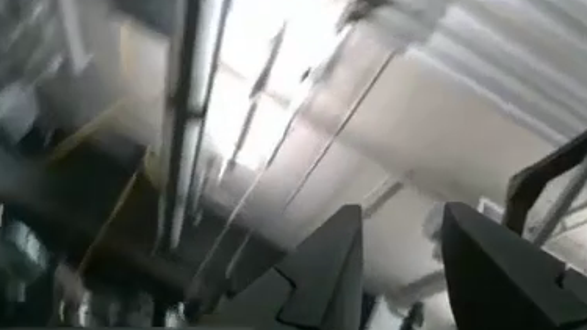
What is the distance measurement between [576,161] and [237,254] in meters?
3.820

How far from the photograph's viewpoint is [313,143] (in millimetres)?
3151

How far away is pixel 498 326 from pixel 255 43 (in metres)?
2.487

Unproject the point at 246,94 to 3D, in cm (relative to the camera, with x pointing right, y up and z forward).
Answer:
(-25.8, 40.3, 292.9)

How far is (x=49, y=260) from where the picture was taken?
428.2 cm

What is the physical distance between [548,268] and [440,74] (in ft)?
7.734

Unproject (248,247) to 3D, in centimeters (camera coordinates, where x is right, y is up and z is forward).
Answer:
(-37.9, -71.9, 456.9)

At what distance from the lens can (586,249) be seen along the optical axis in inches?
113.52

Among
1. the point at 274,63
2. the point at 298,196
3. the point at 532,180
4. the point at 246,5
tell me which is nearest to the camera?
the point at 532,180

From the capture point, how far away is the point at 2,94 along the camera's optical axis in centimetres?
360.4

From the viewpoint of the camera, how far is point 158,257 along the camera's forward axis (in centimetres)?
441.7

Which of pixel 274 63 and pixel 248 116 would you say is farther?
pixel 248 116

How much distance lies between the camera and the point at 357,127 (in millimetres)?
2867

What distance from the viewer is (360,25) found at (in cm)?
216.2

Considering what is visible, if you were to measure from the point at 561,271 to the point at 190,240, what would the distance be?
14.847ft

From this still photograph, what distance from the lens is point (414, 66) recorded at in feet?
7.577

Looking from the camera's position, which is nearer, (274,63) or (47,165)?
(274,63)

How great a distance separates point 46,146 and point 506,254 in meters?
4.665

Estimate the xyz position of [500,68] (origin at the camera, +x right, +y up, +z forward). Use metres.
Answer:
(0.912, 0.428, 2.124)

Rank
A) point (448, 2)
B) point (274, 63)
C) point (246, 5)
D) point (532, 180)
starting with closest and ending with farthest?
1. point (532, 180)
2. point (448, 2)
3. point (246, 5)
4. point (274, 63)

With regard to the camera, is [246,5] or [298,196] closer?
[246,5]

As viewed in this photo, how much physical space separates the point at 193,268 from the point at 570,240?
9.754ft

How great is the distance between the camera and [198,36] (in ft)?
5.229
